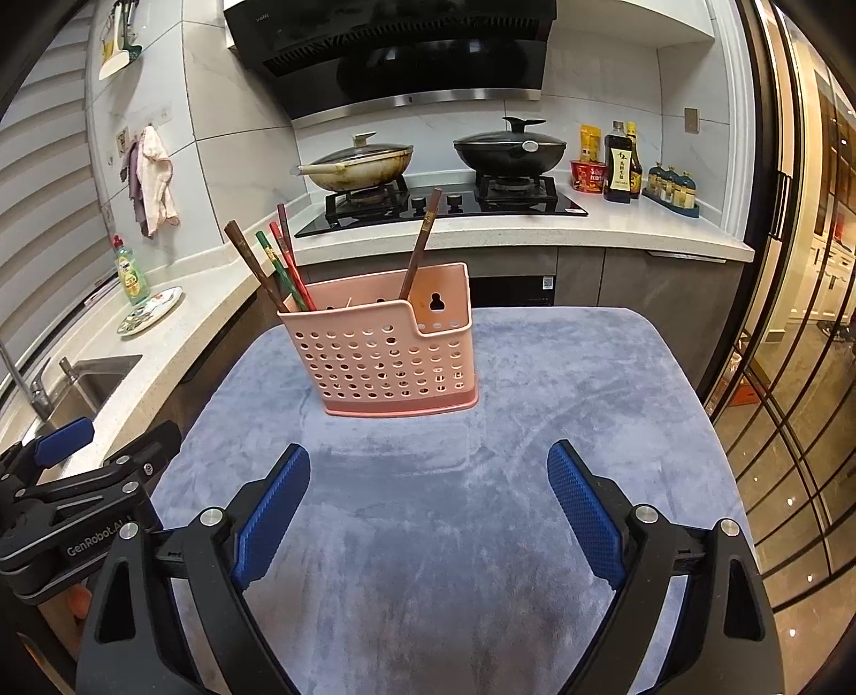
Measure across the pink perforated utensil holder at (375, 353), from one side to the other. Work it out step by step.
Actual span ≈ 15.8 cm
Edge pixels: (370, 274), (389, 416)
Span in pixels = sqrt((389 - 370)^2 + (416 - 274)^2) = 143 px
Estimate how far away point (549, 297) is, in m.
0.756
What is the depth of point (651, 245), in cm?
61.8
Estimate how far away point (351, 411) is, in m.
0.377
